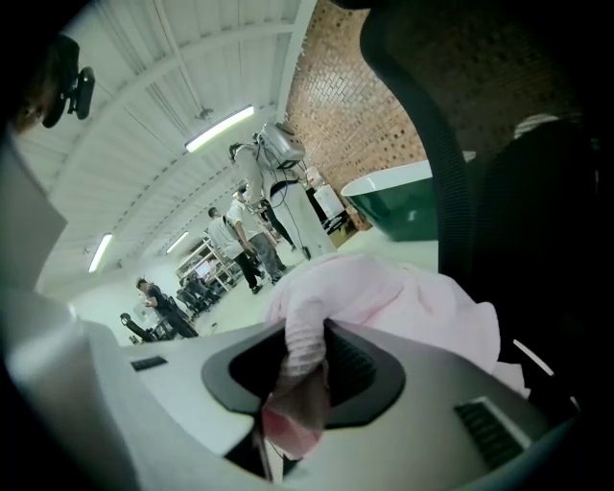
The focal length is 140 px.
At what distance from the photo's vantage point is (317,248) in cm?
122.8

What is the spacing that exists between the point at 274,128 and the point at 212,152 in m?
2.477

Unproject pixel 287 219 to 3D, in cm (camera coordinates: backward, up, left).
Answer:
(-119.1, 21.3, 17.3)

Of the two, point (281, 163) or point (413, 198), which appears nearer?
point (413, 198)

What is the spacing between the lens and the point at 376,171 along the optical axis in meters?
1.592

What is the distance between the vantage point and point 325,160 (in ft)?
7.438

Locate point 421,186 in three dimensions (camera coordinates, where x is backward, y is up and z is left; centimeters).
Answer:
(-72.3, 35.7, -69.7)

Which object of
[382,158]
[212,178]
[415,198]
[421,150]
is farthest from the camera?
[212,178]

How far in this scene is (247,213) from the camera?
1.923 metres

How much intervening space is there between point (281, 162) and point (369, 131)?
109.3 cm

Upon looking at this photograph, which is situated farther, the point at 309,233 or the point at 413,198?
the point at 309,233

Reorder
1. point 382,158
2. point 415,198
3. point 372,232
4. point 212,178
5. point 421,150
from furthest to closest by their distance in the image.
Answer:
1. point 212,178
2. point 372,232
3. point 382,158
4. point 421,150
5. point 415,198

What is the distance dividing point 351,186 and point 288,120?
2.014 m

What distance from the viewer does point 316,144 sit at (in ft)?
7.112

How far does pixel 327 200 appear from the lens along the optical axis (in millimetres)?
2533

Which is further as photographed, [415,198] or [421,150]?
[421,150]

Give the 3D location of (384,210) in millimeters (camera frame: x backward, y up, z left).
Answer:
(-1095, 280, -625)

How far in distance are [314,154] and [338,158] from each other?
0.629m

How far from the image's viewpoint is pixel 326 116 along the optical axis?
5.158 feet

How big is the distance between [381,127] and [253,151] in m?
1.273

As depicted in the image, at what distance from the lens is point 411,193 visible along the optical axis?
2.653 feet

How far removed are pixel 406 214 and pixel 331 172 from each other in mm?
1771

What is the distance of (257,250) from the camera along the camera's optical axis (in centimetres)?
194.1
